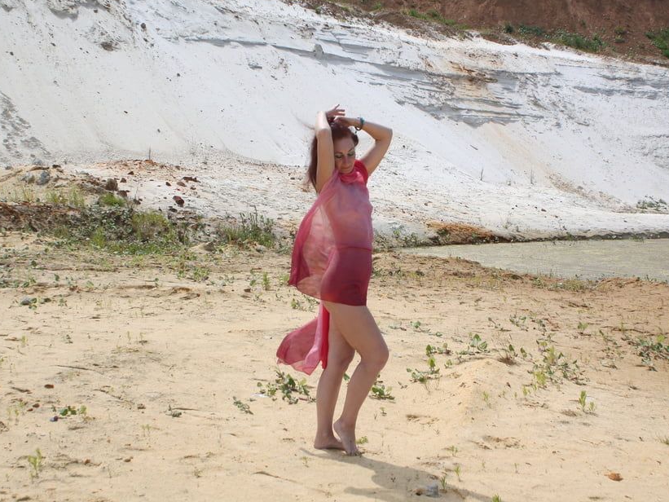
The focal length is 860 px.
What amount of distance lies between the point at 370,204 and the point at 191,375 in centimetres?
192

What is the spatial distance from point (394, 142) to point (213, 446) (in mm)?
17365

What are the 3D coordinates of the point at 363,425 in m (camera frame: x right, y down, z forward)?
(0.16, 0.97, 4.78)

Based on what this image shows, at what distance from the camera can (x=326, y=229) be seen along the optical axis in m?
4.01

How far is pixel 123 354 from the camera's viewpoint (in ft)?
18.1

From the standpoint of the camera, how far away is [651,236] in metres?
17.3

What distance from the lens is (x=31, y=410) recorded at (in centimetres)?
440

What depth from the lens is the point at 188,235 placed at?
12263mm

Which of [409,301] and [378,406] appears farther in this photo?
[409,301]

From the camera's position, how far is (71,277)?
8148 millimetres

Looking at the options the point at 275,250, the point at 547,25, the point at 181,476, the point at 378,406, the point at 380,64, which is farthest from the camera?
the point at 547,25

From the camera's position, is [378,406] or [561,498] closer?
[561,498]

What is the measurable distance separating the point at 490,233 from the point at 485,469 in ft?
38.6

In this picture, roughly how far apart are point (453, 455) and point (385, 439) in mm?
401

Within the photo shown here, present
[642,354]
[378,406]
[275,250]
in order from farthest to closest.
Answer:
[275,250] → [642,354] → [378,406]

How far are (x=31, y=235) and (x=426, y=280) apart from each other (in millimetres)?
4735

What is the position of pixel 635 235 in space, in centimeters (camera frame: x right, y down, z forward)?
(605, -32, 1712)

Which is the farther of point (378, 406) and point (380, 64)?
point (380, 64)

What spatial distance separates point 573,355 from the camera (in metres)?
6.78

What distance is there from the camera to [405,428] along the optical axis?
4.82m

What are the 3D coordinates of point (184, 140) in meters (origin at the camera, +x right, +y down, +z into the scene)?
(-3.34, -2.46, 19.30)

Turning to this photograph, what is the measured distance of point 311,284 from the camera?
13.3 feet

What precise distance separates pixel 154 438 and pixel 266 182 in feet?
38.1
